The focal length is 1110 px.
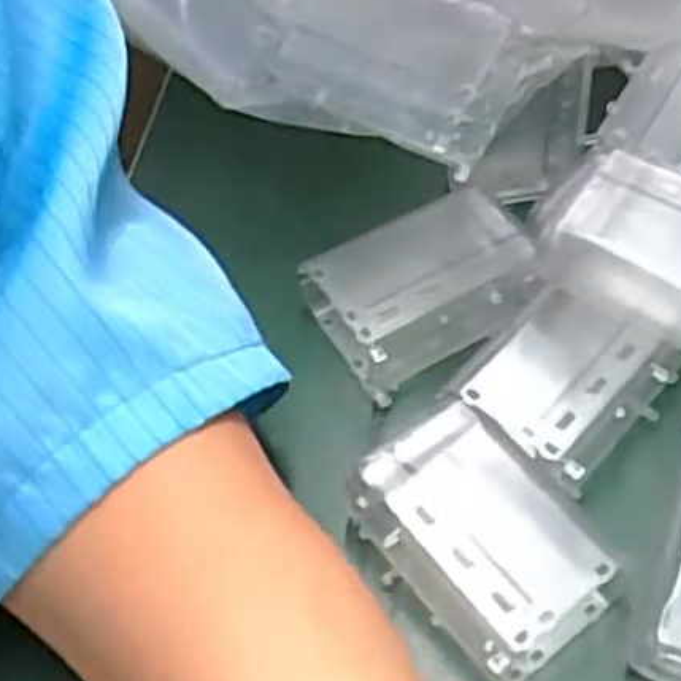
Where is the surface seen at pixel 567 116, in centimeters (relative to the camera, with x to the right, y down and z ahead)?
(6.5, -6.4, 31.0)

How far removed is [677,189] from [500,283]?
5.0 centimetres

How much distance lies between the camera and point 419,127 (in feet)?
0.88

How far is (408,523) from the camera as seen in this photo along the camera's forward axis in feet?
0.80

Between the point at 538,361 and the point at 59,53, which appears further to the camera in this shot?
the point at 538,361

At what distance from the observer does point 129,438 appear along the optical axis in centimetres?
20.7

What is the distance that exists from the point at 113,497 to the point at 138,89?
19.8cm

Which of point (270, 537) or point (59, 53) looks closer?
point (270, 537)

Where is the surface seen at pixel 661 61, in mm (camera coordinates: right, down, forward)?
(84, -73, 280)

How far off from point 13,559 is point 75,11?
13.0cm

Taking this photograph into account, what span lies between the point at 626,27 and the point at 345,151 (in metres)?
0.08

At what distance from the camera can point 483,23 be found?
259 millimetres

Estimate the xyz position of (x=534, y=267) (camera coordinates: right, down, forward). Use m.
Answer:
(0.050, -0.019, 0.282)

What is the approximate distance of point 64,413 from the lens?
207 mm

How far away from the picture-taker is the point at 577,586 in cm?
23.4

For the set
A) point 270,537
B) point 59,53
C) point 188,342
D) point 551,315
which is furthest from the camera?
point 551,315

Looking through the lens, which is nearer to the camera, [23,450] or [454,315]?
[23,450]

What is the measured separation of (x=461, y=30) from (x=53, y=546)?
14.9cm

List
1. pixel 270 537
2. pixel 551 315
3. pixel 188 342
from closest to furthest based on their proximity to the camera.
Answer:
pixel 270 537 < pixel 188 342 < pixel 551 315

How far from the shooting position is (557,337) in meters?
0.29

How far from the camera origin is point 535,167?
33.0 cm

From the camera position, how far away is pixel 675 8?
0.27 meters

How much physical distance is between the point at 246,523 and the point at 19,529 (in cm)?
4.4
